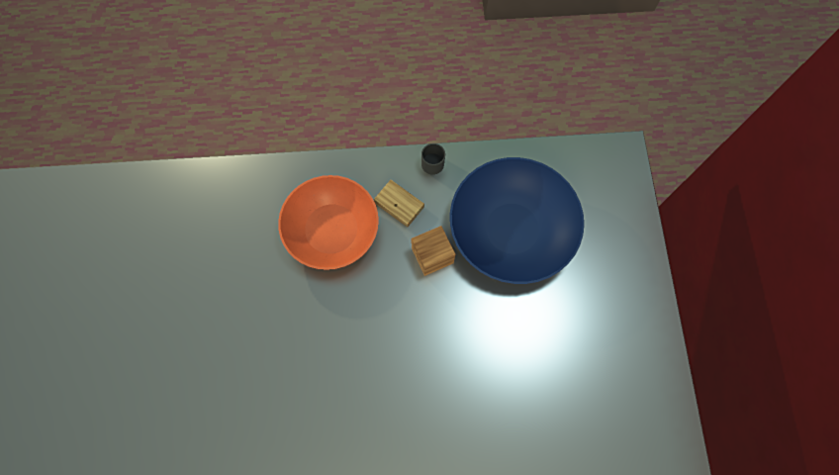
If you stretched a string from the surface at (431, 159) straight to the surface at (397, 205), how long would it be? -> 3.6 inches
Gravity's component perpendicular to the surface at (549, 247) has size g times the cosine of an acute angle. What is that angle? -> 31°
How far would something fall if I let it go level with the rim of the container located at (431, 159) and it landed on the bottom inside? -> 1.2 inches
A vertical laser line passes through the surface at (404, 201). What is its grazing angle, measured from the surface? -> 90°
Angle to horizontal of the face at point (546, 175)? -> 60°
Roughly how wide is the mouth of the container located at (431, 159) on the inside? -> 1.3 inches
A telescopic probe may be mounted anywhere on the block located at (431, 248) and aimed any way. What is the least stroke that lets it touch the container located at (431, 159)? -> 3.8 inches
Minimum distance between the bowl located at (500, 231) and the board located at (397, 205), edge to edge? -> 1.9 inches
